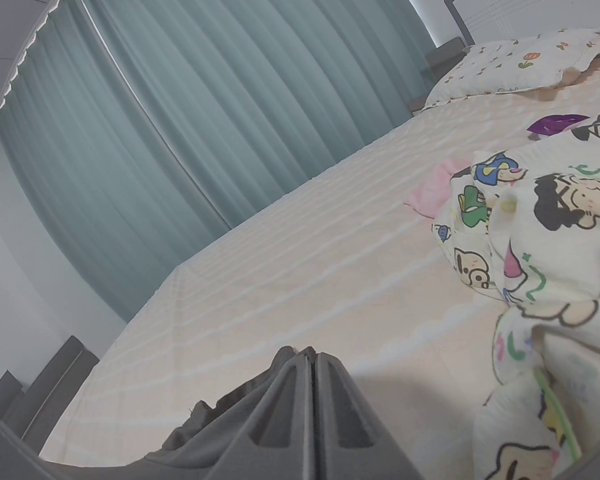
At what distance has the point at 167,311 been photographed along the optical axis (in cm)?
60.3

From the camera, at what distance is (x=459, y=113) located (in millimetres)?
499

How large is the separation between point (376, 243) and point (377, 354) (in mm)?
157

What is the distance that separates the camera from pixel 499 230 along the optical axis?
120 millimetres

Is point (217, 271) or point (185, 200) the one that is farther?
point (185, 200)

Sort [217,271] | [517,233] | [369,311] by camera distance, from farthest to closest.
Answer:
[217,271]
[369,311]
[517,233]

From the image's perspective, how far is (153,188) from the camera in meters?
1.432

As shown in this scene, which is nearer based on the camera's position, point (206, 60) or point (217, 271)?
point (217, 271)

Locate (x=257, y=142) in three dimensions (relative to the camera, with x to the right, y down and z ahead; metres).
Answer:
(-0.253, -0.577, 1.298)

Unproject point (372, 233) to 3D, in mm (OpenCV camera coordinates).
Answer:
(104, -9, 321)

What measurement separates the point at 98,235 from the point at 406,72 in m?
2.594

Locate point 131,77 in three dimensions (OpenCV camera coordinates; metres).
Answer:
(-1.098, -1.041, 1.093)

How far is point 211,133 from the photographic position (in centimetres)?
127.5

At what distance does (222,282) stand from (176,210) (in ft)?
4.006

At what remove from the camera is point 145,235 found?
5.215 feet

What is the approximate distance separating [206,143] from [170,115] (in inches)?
12.16

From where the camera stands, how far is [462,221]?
6.95 inches

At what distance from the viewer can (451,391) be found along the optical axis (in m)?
0.112

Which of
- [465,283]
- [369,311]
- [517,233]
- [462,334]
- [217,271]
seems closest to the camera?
[517,233]

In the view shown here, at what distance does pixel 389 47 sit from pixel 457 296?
60.59 inches

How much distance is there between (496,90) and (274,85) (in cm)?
110.6

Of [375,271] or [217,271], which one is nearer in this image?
[375,271]

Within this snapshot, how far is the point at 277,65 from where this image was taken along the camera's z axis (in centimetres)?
111.4
